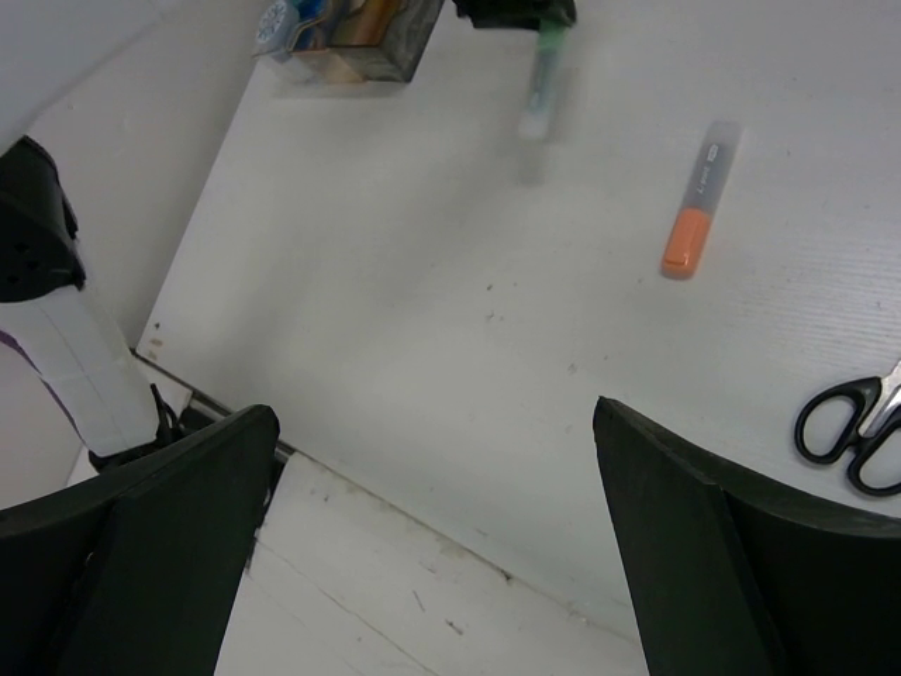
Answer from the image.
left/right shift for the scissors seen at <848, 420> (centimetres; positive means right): 23.8
